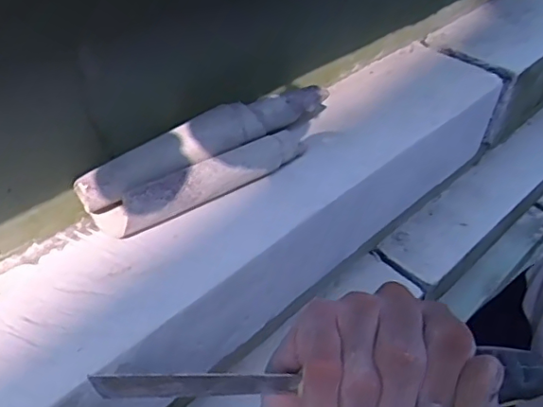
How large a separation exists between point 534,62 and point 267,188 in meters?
0.277

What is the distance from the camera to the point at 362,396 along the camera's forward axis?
214 mm

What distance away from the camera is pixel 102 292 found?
280 mm

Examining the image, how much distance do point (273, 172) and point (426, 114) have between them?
0.447ft

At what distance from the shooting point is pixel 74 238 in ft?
1.003

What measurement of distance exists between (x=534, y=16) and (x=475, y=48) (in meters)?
0.103

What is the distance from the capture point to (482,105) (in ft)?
1.446

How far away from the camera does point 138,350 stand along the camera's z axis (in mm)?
263

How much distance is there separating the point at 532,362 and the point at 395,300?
62 mm

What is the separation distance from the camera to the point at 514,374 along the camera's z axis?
9.22 inches

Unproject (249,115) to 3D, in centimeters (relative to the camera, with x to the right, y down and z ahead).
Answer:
(-1.3, -5.3, 33.6)

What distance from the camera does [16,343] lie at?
10.12 inches

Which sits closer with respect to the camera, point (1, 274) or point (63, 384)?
point (63, 384)

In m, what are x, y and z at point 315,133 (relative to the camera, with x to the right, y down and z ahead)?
(0.030, -0.048, 0.386)

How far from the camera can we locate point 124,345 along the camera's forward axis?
258 mm

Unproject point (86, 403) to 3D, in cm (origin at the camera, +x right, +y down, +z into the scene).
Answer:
(-8.4, 9.1, 25.3)

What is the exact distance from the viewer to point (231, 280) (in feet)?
0.976

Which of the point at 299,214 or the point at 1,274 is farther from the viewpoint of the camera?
the point at 299,214

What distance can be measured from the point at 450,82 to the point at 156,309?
0.307m

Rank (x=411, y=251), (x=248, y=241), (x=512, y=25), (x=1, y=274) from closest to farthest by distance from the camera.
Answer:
(x=1, y=274) → (x=248, y=241) → (x=512, y=25) → (x=411, y=251)

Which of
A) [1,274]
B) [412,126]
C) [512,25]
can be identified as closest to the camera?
[1,274]

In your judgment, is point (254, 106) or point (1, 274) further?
point (254, 106)

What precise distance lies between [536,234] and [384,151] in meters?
0.836
